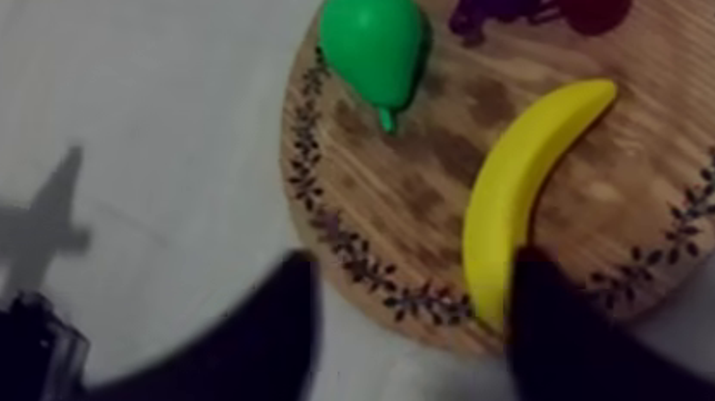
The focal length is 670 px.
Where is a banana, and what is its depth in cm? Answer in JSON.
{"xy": [555, 121], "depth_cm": 33.8}
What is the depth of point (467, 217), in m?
0.336
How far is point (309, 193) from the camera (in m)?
0.414
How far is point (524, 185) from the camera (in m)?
0.335
